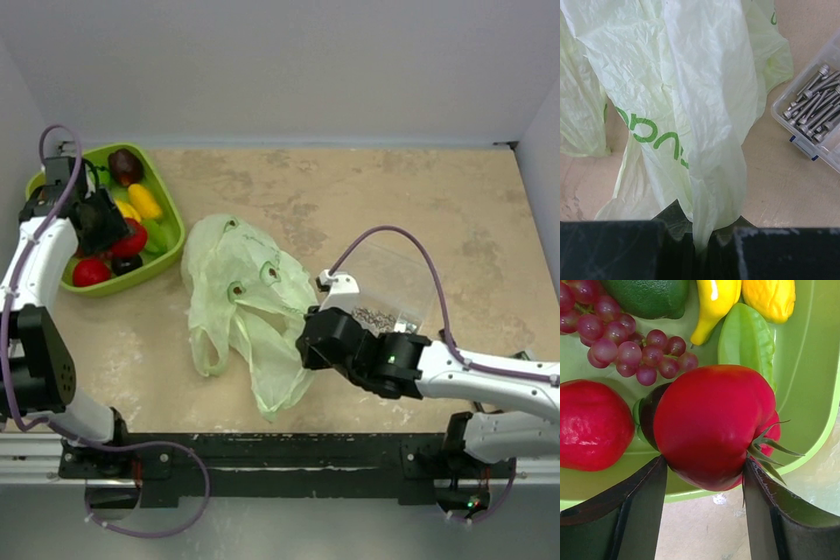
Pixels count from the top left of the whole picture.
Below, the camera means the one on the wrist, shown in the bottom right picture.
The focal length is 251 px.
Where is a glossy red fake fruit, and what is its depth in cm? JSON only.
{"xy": [712, 423], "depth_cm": 12.2}
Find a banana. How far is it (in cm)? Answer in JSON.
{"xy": [715, 303], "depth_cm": 19.5}
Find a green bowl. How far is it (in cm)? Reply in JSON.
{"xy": [823, 385], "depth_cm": 22.3}
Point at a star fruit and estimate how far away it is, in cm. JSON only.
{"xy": [746, 341], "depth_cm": 21.6}
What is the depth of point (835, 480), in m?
0.224
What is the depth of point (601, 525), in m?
0.061
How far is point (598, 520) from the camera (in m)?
0.061
